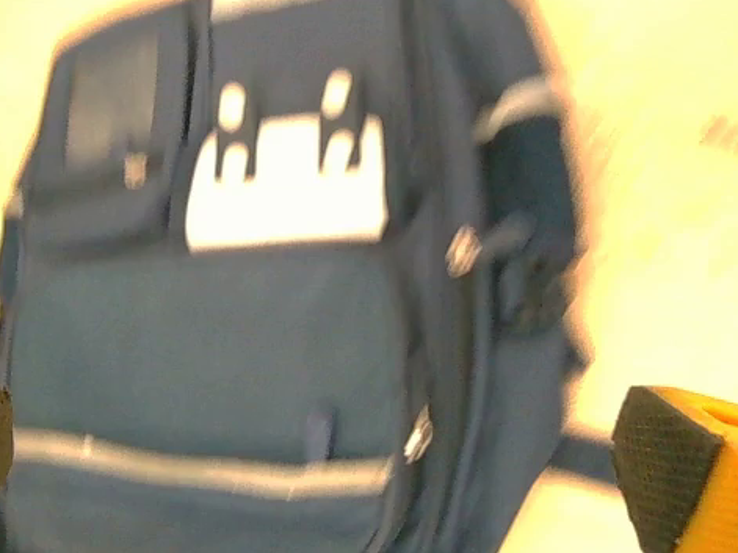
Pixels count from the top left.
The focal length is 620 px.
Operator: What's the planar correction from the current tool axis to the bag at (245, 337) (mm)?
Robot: Left 31 millimetres and down 127 millimetres.
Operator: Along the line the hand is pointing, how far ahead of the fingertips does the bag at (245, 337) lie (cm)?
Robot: 16.8 centimetres.
